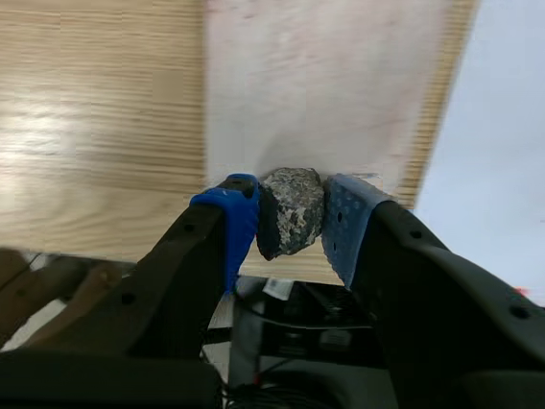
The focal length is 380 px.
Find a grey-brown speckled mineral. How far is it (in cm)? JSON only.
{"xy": [290, 192], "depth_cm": 14.6}
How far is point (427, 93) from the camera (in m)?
0.113
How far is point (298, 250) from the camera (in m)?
0.150
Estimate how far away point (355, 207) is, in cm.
12.9
